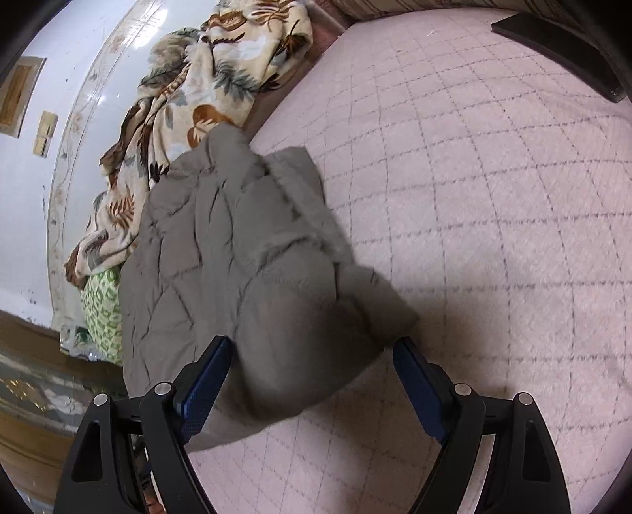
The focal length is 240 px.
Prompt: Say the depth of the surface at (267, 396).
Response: Maybe 112 millimetres.

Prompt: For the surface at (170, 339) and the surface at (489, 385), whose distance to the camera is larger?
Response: The surface at (170, 339) is the farther one.

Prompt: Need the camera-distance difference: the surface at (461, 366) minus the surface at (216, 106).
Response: -261 millimetres, approximately.

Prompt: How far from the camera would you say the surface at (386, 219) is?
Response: I'd say 152 millimetres.

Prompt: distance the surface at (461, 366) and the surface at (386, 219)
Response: About 101 millimetres, straight-line.

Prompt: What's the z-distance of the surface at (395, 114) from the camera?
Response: The depth is 168 millimetres.

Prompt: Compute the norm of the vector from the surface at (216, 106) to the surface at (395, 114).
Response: Somewhere around 363 millimetres.

